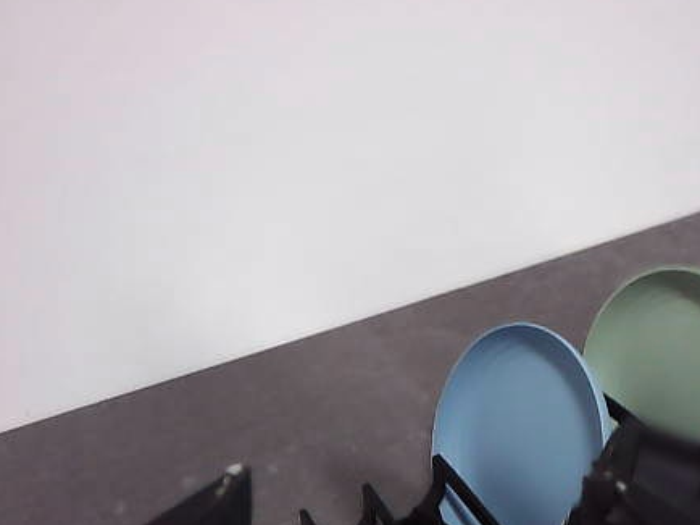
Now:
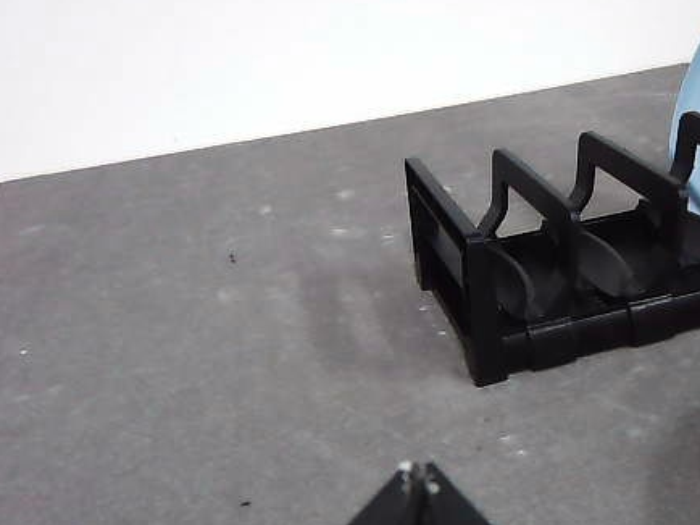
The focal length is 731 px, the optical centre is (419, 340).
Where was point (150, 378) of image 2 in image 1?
out of view
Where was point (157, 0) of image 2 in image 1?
[4, 312]
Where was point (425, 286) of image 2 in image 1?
out of view
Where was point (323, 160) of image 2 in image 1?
[167, 432]
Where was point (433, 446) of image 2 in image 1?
out of view
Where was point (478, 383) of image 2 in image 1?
out of view
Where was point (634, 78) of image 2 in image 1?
[423, 309]
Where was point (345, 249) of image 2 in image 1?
out of view
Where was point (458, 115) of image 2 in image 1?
[282, 362]
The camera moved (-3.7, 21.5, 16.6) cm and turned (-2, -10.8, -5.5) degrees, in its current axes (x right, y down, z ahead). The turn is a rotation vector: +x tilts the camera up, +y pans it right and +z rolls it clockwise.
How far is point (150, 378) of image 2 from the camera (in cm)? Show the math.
Match in image 1: out of view, so can't triangulate
Depth by eye: about 38.7 cm
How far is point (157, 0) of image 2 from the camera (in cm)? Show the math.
Match in image 1: (4, 312)
Lens distortion: small
Without the rotation = (4, 312) rotated by (2, 10.8, 5.5) degrees = (175, 259)
Disparity in y = 259 - 0 = 259 px
Pixels from centre = 259 - 340 = -81 px
Depth = (focal length * move down - pixels from centre * move ahead) / disparity = (731 * 21.5 - (-81) * 16.6) / 259 = (15716.5 - (-1344.6)) / 259 = 17061.1 / 259 = 65.9 cm
